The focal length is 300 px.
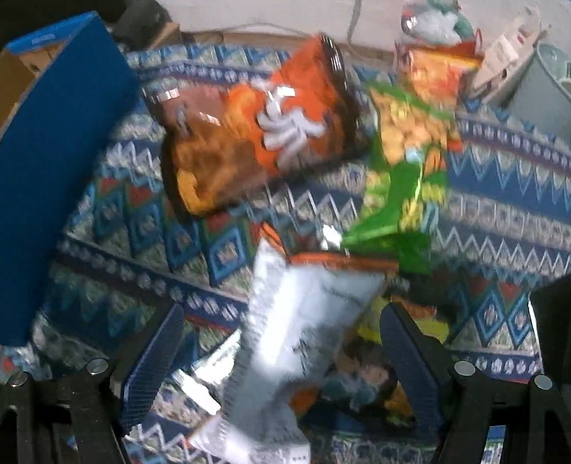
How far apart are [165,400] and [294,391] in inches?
4.55

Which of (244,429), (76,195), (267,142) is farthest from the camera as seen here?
(76,195)

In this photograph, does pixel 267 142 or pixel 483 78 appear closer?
pixel 267 142

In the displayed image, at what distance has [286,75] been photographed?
19.3 centimetres

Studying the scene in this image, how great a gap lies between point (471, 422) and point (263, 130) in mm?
184

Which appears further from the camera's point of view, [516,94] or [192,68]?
[516,94]

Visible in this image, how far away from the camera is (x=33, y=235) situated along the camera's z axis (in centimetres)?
19.8

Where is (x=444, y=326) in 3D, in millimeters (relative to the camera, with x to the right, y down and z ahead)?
(105, 62, 174)

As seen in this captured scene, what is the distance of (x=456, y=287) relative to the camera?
211 millimetres

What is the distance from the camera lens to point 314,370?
129 mm

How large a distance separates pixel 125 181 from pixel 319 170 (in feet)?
0.546

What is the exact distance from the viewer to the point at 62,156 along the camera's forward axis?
8.29 inches

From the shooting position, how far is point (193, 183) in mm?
203

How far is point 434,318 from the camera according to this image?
176 mm

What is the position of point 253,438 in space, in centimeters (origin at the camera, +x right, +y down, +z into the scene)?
(-1.5, 10.0, 12.1)

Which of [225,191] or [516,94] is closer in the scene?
[225,191]

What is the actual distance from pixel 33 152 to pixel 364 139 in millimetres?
273

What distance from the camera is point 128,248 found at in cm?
21.9

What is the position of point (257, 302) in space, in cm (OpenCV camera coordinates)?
(-1.3, 3.3, 14.1)

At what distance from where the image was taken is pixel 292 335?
0.132 metres

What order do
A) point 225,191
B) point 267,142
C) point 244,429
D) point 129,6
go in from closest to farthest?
point 244,429 → point 267,142 → point 225,191 → point 129,6

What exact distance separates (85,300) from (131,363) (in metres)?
0.175

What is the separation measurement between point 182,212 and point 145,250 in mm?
43
